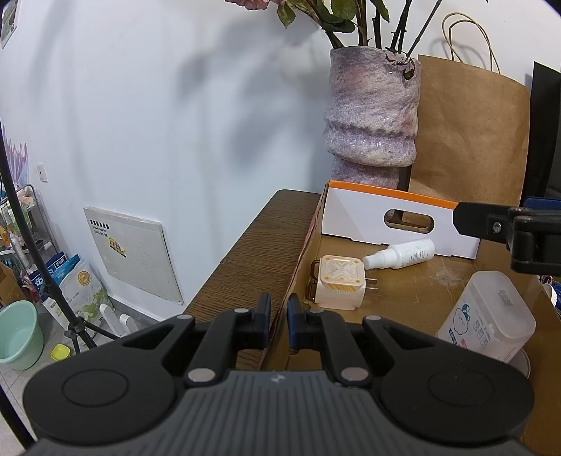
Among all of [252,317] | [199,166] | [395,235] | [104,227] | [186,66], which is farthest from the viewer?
[104,227]

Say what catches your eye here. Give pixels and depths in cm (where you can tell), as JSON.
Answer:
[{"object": "tripod leg", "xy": [80, 328], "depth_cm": 48.2}, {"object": "translucent lidded container", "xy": [487, 316], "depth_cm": 12.1}, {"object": "shallow cardboard box", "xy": [396, 218], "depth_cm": 32.7}, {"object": "wooden table", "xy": [252, 246], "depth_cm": 32.1}, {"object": "green bucket", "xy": [18, 333]}, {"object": "cream charger plug", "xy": [338, 286], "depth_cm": 21.9}]

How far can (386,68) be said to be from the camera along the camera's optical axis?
24.0 cm

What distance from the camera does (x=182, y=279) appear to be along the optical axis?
2.551 feet

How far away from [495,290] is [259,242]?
0.863 ft

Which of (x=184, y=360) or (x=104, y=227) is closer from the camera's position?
(x=184, y=360)

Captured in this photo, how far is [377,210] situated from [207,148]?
1.233 ft

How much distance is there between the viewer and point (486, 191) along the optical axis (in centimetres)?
30.5

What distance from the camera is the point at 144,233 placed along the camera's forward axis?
0.71 metres

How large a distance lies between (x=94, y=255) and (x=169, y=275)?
1.626 feet

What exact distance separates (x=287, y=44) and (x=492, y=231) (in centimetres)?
42.8

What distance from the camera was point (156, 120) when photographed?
518mm

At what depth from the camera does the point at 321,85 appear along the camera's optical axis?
388 millimetres

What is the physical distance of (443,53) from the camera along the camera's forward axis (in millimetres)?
284

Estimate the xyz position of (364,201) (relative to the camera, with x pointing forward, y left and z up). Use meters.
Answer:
(0.310, -0.104, 0.040)

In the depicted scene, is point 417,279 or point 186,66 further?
point 186,66

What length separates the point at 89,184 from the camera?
718mm

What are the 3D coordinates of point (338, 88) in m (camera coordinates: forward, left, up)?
(0.287, -0.074, 0.182)
